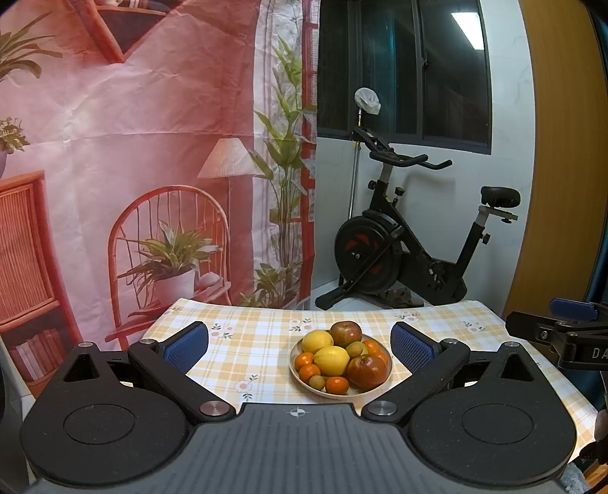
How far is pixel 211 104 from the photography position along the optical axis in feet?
2.339

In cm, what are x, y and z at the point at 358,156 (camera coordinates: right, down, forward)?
(42.5, -70.3, 186.7)

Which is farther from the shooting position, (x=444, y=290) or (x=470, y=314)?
(x=444, y=290)

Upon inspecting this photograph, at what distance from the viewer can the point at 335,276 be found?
6.621 feet

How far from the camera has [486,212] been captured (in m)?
1.093

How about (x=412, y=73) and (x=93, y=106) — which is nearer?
(x=93, y=106)

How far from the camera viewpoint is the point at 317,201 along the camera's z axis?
1736mm

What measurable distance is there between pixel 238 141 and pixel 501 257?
57.00 inches

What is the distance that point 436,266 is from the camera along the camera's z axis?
3.886ft

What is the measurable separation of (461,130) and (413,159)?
0.659 metres

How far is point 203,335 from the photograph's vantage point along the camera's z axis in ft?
0.450

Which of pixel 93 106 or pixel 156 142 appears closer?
pixel 93 106

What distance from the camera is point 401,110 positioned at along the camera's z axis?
169.1 centimetres

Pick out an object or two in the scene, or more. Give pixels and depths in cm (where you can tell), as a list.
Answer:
- pale plate (294, 370): 48.4 cm
- pink printed backdrop (133, 152): 56.7 cm
- black exercise bike (410, 243): 143.8 cm
- yellow-and-white checked cloth (262, 330): 63.6 cm
- dark window (410, 68)

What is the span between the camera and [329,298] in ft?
5.717

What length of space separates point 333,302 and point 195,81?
1.433 meters

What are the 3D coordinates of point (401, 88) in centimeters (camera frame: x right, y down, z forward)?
(72.7, -118.9, 164.7)

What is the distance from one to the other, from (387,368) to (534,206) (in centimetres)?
79.4
